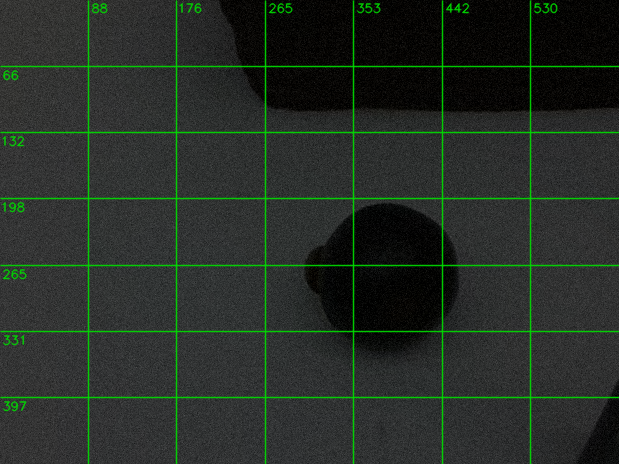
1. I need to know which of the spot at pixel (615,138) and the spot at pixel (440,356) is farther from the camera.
the spot at pixel (615,138)
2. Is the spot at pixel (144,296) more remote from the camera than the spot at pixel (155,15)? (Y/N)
N
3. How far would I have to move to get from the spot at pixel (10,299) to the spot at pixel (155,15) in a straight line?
roughly 24.5 cm
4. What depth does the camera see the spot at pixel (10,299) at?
roughly 41.1 cm
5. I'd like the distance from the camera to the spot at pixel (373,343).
roughly 38.4 cm
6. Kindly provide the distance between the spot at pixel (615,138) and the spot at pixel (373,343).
roughly 23.0 cm
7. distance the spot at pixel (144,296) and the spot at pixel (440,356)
roughly 15.4 cm
